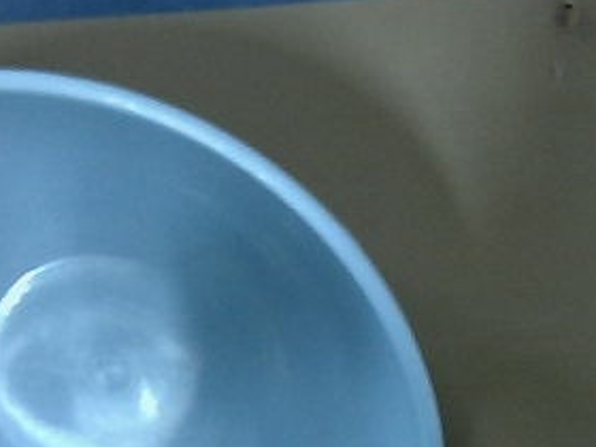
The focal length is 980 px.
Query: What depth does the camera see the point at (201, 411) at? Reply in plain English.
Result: Somewhere near 20.9 centimeters.
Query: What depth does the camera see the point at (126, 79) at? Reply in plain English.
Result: Somewhere near 20.0 centimeters.
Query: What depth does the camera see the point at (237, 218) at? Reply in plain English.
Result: Somewhere near 18.3 centimeters.
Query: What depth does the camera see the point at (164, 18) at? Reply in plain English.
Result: Somewhere near 19.7 centimeters.
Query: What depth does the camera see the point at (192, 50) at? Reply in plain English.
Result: Somewhere near 19.8 centimeters.
